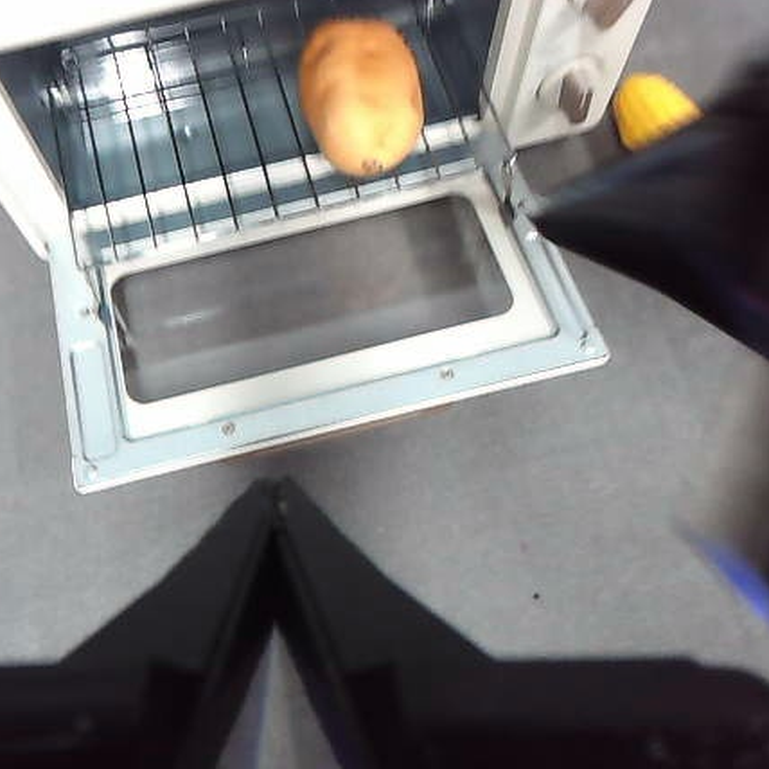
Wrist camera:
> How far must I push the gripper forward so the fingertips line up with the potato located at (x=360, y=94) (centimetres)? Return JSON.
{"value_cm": 31.9}
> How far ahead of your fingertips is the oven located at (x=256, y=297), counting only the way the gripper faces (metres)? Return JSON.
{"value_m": 0.387}
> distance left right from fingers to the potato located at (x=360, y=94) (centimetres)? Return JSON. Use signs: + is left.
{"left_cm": -4.3}
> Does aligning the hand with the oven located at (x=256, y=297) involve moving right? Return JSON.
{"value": false}
